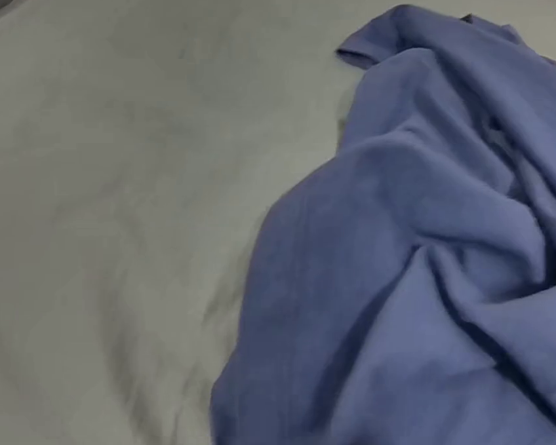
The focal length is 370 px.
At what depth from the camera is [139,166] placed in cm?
18.5

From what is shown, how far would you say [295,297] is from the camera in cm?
11.9

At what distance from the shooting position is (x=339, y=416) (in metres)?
0.096

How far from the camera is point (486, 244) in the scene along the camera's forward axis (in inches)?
5.20

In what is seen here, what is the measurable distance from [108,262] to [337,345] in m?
0.100

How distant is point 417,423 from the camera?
98 mm

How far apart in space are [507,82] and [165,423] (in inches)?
9.94

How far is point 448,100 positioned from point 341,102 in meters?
0.063

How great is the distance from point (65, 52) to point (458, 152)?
35.5 cm

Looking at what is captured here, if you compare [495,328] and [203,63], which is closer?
[495,328]

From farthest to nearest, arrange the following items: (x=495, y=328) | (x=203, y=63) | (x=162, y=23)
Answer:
(x=162, y=23)
(x=203, y=63)
(x=495, y=328)

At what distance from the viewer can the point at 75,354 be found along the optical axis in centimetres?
12.1

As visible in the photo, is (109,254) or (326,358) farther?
(109,254)

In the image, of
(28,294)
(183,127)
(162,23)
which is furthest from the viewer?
(162,23)

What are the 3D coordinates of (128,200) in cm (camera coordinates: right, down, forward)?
(-7.0, -1.3, 16.9)

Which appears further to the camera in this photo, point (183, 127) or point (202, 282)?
point (183, 127)

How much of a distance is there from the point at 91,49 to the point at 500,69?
331 mm

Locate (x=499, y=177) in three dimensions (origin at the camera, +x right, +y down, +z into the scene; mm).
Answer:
(109, -27, 166)

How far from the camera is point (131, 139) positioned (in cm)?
20.1

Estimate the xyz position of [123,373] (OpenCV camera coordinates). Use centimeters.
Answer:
(-5.5, 5.0, 11.6)

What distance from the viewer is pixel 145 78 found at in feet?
0.812

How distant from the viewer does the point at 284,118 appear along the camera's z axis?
0.678ft

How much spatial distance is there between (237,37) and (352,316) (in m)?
0.257
